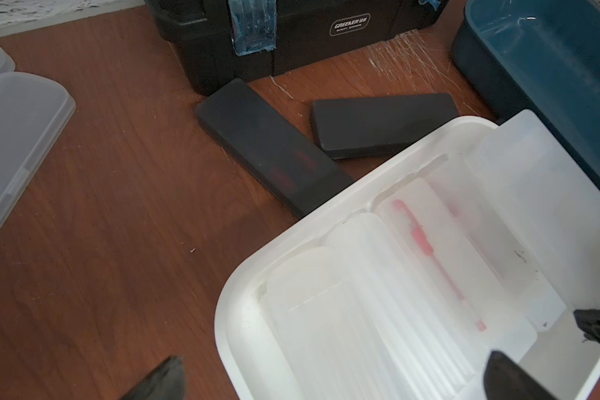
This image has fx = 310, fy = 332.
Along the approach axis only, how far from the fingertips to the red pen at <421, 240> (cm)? ~22.2 centimeters.
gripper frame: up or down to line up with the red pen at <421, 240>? Down.
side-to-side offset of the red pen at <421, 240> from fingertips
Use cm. 9.5 centimeters right.
